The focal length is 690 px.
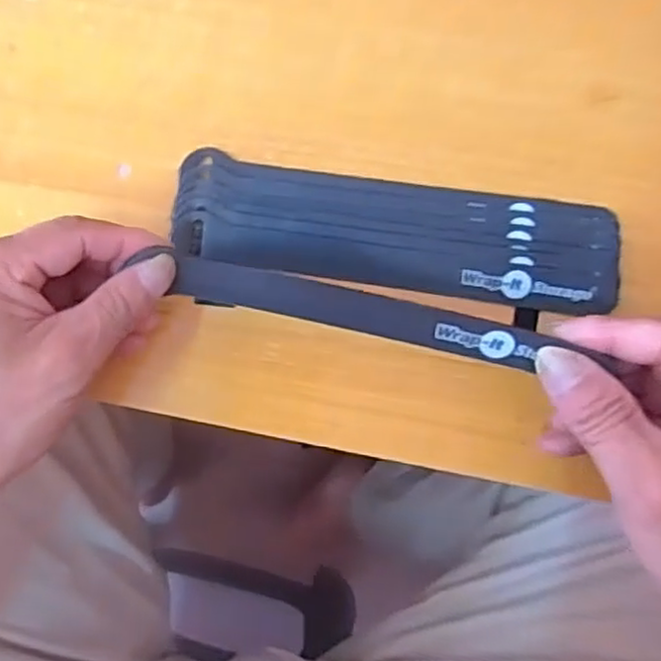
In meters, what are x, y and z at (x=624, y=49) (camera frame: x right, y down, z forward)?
(0.133, -0.135, 0.357)

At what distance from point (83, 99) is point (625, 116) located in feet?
0.855

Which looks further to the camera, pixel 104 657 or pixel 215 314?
pixel 104 657

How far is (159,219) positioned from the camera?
32.7 centimetres

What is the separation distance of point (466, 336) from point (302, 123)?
0.429 feet

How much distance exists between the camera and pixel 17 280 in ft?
0.787

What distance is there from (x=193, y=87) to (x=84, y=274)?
0.113 meters

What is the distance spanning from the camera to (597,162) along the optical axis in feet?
1.162

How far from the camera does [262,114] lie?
340 millimetres

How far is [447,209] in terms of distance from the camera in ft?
1.119

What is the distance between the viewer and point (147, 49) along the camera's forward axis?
330 millimetres

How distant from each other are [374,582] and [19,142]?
68.4 centimetres

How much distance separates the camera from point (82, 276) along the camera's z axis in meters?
0.295

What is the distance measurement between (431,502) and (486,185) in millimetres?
319

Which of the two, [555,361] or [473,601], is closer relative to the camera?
[555,361]

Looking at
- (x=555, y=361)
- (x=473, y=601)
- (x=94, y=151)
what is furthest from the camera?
(x=473, y=601)

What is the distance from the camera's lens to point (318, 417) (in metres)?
0.330

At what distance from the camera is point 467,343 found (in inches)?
11.97

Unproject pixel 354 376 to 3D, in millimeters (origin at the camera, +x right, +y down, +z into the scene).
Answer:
(7, 20, 332)

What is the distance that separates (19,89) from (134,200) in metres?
0.083

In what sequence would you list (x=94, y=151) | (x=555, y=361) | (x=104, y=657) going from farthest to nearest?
(x=104, y=657), (x=94, y=151), (x=555, y=361)

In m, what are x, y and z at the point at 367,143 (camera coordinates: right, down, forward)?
(0.015, -0.092, 0.342)

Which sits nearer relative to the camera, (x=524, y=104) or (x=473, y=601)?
(x=524, y=104)
